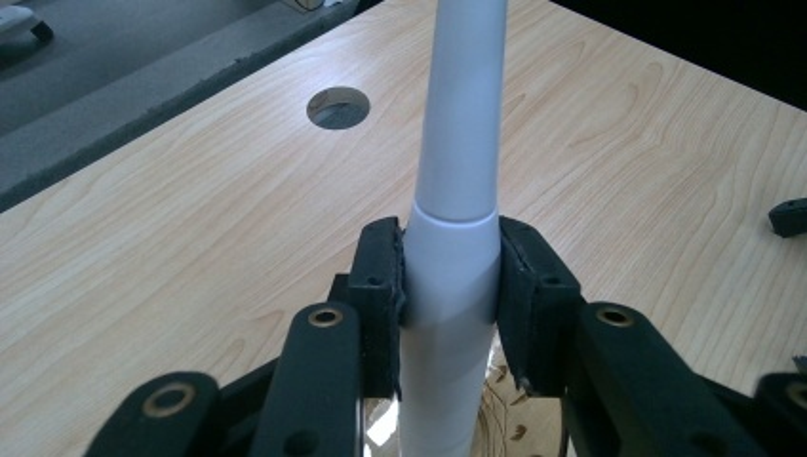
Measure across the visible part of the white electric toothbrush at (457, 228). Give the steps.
Actual span ≈ 1.9 cm
Edge pixels: (408, 227), (497, 229)
Span in the image = √((497 − 408)² + (229 − 227)²) = 89 px
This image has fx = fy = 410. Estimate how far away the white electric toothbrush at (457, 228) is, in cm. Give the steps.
Depth = focal length × actual span ÷ span in the image = 410 × 1.9 ÷ 89 = 8.8 cm
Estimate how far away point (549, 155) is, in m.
0.297
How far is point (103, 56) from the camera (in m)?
1.307
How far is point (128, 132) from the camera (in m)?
1.139
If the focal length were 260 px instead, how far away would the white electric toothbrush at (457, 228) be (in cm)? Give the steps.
Depth = focal length × actual span ÷ span in the image = 260 × 1.9 ÷ 89 = 5.6 cm
